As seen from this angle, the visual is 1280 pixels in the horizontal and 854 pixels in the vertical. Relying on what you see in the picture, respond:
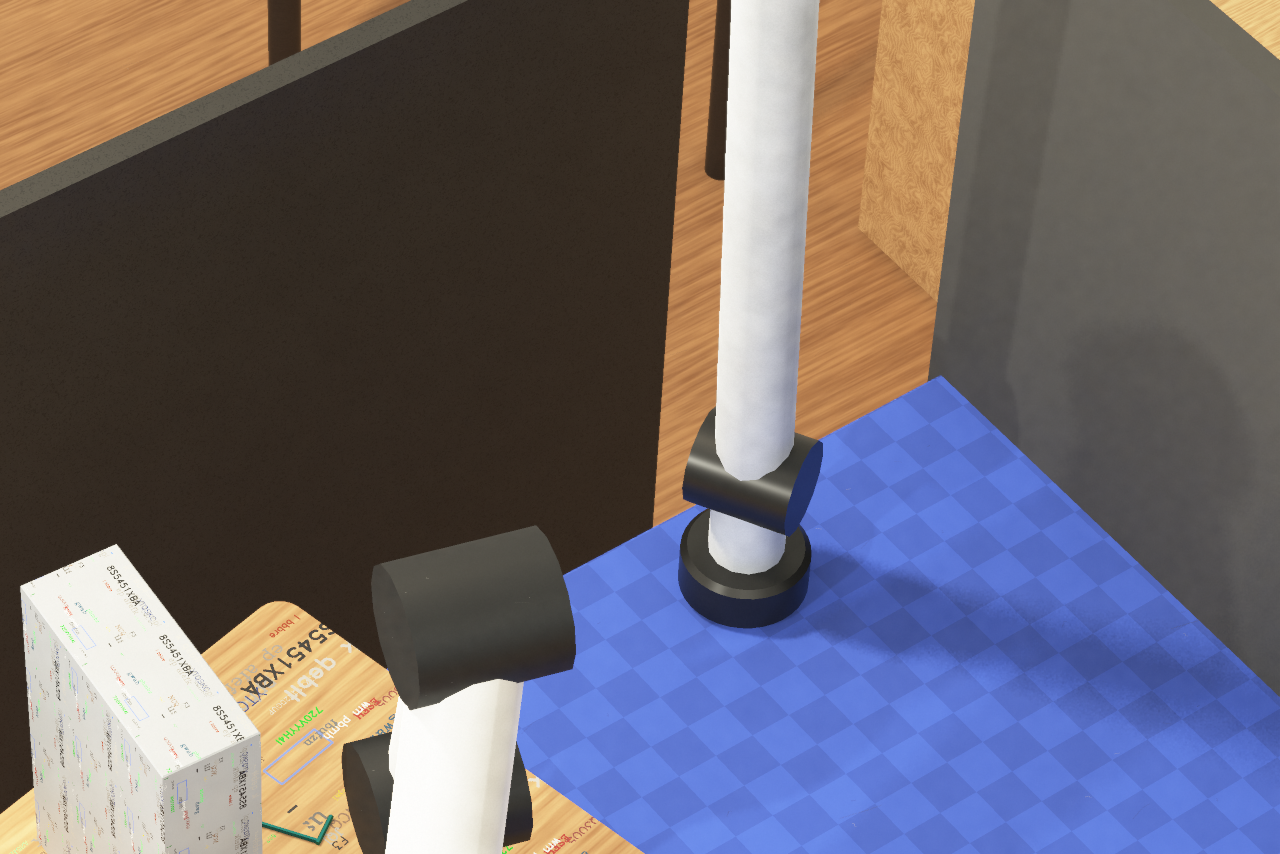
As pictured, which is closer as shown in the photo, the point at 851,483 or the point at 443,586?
the point at 443,586

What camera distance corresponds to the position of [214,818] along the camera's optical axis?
2786mm

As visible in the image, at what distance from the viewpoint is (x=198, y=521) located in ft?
11.168

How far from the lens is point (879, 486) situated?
320.8 cm

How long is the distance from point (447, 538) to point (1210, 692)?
27.45 inches

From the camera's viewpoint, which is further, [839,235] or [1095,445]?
[839,235]

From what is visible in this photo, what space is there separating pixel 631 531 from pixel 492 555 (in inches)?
43.42

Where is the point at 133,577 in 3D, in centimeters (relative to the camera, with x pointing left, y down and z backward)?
(28.0, 8.3, -282.8)

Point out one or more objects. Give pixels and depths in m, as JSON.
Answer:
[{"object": "box", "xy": [131, 723], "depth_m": 2.757}]

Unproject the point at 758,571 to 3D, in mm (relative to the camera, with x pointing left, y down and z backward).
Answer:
(-72, 88, -3107)

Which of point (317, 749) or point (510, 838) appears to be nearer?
point (510, 838)

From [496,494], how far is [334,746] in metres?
0.585

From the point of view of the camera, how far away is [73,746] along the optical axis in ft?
9.355

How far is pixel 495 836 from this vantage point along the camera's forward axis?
267.8 cm

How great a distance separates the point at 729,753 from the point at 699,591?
0.111 metres

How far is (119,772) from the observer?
279.6 cm

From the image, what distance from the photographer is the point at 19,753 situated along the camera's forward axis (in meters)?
3.443

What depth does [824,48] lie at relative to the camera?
453.7cm
